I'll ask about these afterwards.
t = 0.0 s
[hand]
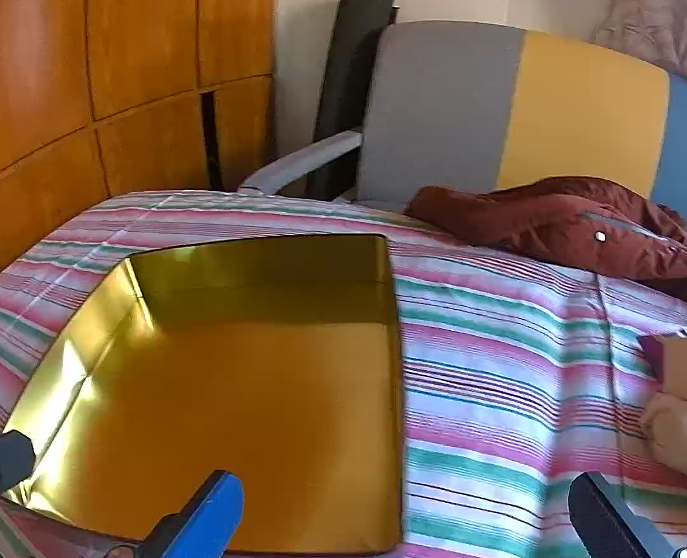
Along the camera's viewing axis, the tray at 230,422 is 0.247 metres out.
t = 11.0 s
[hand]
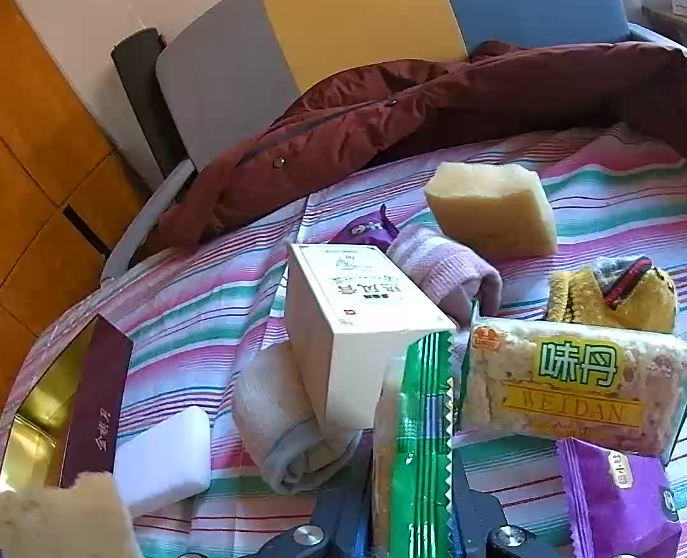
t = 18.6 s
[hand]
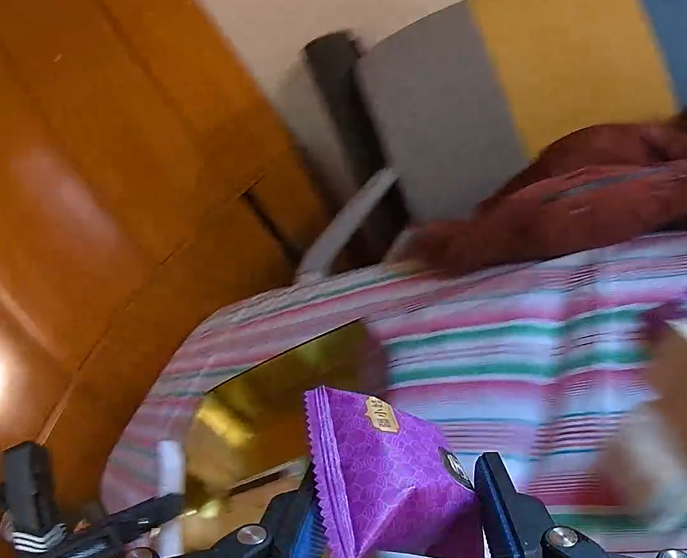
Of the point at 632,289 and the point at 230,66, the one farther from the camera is the point at 230,66.
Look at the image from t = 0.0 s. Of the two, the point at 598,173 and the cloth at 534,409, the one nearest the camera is the cloth at 534,409.
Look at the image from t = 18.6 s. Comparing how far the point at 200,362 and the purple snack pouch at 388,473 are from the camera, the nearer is the purple snack pouch at 388,473.
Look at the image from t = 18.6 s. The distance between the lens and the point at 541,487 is 0.208 metres.
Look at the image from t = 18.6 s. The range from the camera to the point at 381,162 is 1.159 metres.
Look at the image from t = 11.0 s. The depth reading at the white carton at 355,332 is 0.137 metres.
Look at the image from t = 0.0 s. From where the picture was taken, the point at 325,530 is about 0.180 metres away.
